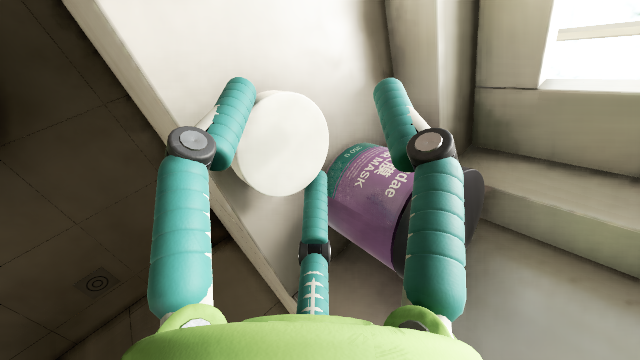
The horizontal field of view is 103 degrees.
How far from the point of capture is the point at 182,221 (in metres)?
0.065

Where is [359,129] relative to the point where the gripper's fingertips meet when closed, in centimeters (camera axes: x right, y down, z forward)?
(3.6, -2.1, 8.9)

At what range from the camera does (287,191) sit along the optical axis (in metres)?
0.143

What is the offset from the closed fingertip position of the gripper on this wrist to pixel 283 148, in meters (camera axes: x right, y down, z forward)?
(-0.017, 0.006, 0.005)

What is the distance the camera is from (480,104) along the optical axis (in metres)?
0.228

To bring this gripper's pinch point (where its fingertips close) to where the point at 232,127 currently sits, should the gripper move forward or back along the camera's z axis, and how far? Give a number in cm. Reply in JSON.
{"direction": "back", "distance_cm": 3.5}

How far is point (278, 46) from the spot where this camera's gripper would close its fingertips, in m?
0.068

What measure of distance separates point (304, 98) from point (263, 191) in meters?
0.053

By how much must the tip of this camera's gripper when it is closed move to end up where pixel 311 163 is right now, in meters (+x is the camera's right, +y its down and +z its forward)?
(-0.002, 0.012, 0.019)

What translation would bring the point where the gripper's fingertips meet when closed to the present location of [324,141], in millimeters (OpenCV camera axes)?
(5, 0, 20)

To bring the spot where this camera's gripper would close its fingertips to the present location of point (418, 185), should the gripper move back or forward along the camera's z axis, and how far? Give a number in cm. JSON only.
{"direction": "back", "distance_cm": 5.4}

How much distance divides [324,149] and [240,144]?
0.051 metres

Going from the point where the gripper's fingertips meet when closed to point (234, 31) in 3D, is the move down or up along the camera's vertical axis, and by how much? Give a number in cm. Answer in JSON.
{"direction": "up", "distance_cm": 5.8}

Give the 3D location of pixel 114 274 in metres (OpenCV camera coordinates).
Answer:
(-0.804, 0.370, 0.999)

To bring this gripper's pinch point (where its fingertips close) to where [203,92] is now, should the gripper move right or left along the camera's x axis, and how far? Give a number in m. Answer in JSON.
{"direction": "left", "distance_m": 0.060}

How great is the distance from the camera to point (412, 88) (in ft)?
0.702

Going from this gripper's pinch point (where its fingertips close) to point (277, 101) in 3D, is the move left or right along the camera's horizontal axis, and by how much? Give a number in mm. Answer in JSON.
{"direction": "left", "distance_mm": 18}

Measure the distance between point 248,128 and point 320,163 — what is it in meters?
0.049

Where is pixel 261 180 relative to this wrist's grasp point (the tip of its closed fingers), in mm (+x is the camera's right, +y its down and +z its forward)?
(-27, 22, 3)

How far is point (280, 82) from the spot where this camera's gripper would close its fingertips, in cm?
5.6
